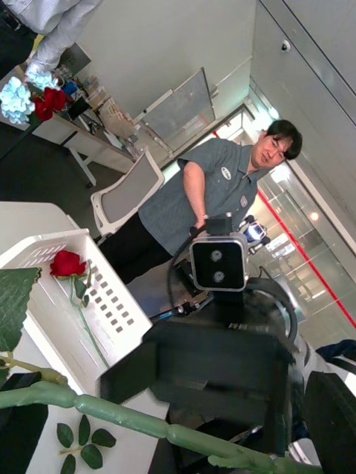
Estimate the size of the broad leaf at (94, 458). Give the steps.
Actual span ≈ 4.9 cm
Edge pixels: (84, 446), (101, 467)
Span in pixels = √((101 − 84)² + (467 − 446)²) = 27 px
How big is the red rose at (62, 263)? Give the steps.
Actual span ≈ 8.6 cm
Edge pixels: (50, 263), (85, 263)
Span in pixels = 85 − 50 = 35 px
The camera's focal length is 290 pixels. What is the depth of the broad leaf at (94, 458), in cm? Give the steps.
Distance = focal length × actual span ÷ span in pixels = 290 × 4.9 ÷ 27 = 52.6 cm
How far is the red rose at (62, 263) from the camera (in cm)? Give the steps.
Distance = focal length × actual span ÷ span in pixels = 290 × 8.6 ÷ 35 = 71.3 cm
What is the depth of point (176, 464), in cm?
186.7
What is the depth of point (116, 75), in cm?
271.0
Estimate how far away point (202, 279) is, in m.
0.244
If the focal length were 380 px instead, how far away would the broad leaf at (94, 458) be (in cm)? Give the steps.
Distance = focal length × actual span ÷ span in pixels = 380 × 4.9 ÷ 27 = 69.0 cm
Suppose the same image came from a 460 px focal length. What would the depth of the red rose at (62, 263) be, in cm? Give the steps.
Distance = focal length × actual span ÷ span in pixels = 460 × 8.6 ÷ 35 = 113.0 cm
